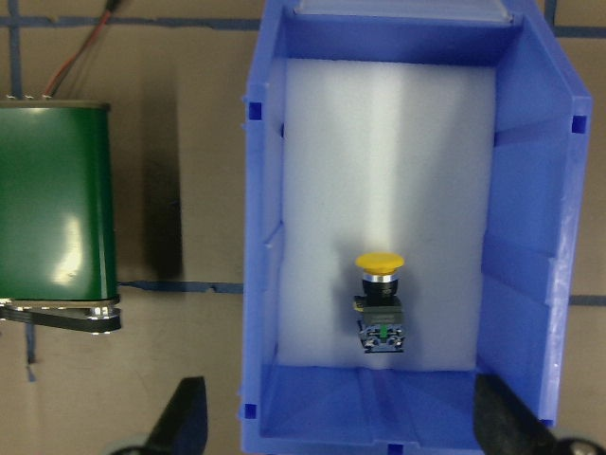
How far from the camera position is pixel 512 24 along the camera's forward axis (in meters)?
0.321

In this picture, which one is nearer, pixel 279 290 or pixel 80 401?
pixel 279 290

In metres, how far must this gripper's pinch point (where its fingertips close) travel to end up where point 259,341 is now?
0.132

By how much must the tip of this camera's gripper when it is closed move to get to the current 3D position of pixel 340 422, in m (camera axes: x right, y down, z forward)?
(0.014, 0.085, 0.162)

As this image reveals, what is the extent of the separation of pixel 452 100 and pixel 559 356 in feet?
0.693

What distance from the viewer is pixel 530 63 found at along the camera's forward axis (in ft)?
1.027

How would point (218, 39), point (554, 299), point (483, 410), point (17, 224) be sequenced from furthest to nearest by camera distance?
point (218, 39)
point (17, 224)
point (554, 299)
point (483, 410)

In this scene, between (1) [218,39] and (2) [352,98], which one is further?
(1) [218,39]

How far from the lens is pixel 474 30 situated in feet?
1.079

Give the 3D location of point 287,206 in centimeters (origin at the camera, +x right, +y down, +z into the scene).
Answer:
(-1.5, -1.8, 38.1)

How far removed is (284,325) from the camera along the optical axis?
393 millimetres

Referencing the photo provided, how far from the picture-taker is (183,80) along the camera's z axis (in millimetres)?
402

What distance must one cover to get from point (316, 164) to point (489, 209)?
152 mm

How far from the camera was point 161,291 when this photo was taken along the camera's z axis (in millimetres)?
427

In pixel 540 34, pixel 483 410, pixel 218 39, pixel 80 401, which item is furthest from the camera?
pixel 80 401

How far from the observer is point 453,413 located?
1.115 feet

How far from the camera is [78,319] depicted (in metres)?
0.359

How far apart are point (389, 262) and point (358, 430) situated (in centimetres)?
12.9

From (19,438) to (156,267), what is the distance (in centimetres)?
23.8

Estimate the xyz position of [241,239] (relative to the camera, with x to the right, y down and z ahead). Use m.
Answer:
(-0.060, 0.011, 0.417)

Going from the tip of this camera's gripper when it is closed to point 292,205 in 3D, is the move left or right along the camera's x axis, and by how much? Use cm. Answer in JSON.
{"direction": "left", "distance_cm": 2.3}

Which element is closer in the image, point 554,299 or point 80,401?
point 554,299

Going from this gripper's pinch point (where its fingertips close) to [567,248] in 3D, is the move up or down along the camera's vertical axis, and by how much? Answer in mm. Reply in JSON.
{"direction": "up", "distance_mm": 44}

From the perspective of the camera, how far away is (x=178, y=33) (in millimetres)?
397

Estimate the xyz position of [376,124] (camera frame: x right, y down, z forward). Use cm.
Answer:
(6.0, -8.7, 37.2)

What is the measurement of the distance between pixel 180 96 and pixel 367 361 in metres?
0.295

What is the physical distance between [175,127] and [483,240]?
0.293 m
